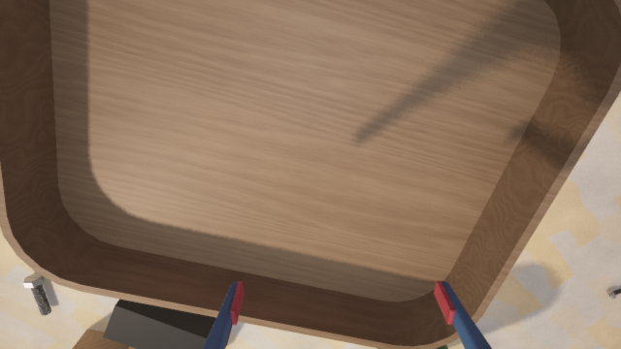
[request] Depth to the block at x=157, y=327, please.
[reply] around 8.3 inches
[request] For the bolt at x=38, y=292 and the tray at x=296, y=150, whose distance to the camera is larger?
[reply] the bolt
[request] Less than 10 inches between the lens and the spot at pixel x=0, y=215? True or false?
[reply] true
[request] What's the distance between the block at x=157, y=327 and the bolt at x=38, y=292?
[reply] around 3.3 inches
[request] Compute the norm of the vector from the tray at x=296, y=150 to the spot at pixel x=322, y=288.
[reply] around 3.8 inches
